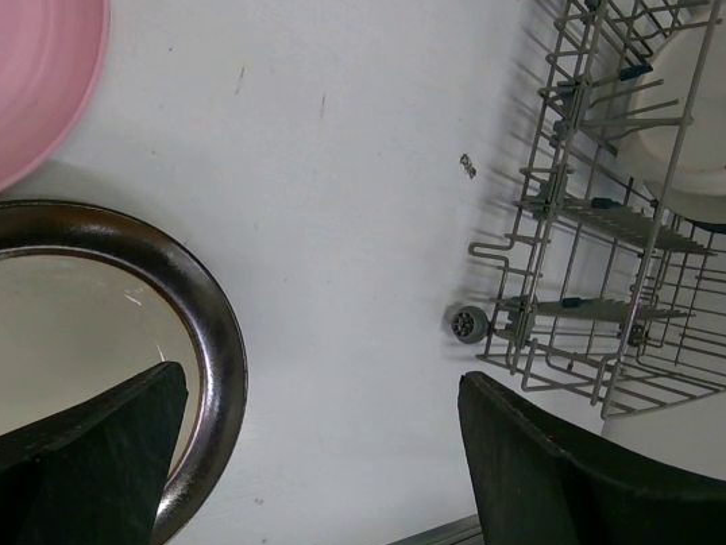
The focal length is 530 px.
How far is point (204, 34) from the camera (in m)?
0.293
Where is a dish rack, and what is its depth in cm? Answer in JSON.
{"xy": [590, 333], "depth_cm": 67.4}
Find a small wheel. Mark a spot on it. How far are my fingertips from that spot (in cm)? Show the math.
Where the fingertips would meet: at (318, 377), depth ≈ 14.9 cm
Small wheel: at (470, 325), depth ≈ 48.9 cm
Ahead = object depth - fingertip depth = 48.9 - 14.9 = 34.0 cm
Right of the fingertips ≈ 12.6 cm
Down from the fingertips ≈ -0.9 cm
Straight-line distance = sqrt(ahead^2 + right^2 + down^2) = sqrt(34.0^2 + 12.6^2 + (-0.9)^2) = 36.3 cm
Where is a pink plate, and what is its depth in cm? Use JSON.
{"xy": [6, 62], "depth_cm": 23.5}
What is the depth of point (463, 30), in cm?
42.7
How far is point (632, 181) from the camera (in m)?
0.652
